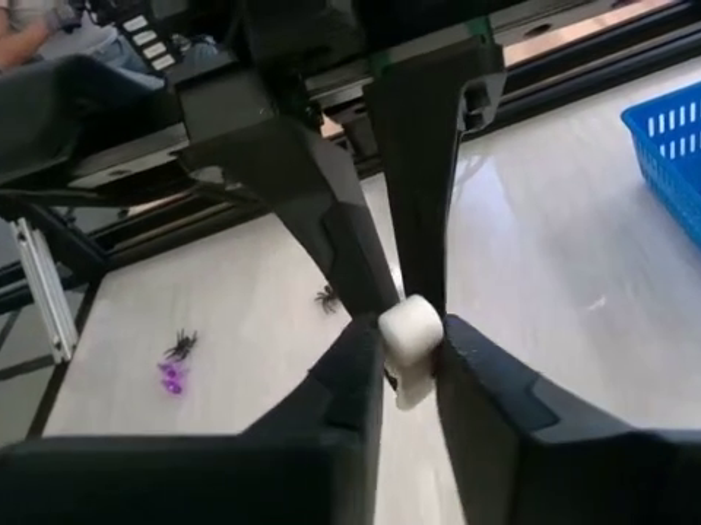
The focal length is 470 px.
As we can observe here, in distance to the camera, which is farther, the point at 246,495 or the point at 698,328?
the point at 698,328

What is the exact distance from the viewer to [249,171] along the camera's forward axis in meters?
0.11

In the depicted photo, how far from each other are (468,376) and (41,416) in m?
0.51

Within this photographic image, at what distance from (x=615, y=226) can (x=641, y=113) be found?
0.263ft

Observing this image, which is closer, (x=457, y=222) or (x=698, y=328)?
(x=698, y=328)

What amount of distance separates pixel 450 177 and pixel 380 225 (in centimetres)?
32.3

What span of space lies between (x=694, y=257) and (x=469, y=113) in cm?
26.0

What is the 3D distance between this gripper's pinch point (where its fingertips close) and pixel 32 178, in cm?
10.4

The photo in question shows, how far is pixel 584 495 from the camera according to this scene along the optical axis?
4.6 cm

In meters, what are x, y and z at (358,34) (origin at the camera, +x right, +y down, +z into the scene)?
(0.002, -0.050, 0.104)

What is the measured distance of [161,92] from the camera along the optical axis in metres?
0.13

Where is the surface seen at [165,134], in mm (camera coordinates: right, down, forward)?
(-50, -35, 130)

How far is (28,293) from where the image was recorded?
60.9 centimetres

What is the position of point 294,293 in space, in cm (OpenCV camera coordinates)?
(-4.9, 2.7, 42.1)

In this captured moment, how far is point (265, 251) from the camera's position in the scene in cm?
47.6

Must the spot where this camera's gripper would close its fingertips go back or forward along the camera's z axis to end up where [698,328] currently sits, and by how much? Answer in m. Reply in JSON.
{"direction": "forward", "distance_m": 0.158}

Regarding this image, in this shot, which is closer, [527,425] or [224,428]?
[527,425]

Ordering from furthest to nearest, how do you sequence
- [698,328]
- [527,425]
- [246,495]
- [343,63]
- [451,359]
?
[698,328] → [343,63] → [451,359] → [527,425] → [246,495]

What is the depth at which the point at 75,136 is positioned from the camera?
114 millimetres

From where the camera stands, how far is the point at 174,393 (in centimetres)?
40.5

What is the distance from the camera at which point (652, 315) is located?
0.925ft

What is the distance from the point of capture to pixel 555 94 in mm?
425

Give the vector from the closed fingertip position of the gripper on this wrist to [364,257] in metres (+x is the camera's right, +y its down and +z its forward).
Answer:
(-0.012, -0.019, 0.007)

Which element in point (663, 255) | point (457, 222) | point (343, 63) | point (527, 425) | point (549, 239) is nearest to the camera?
point (527, 425)

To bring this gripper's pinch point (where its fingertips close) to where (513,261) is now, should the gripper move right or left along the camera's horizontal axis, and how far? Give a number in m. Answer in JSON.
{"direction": "right", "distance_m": 0.106}

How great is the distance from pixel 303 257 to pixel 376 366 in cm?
37.2

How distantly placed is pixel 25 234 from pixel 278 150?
0.50m
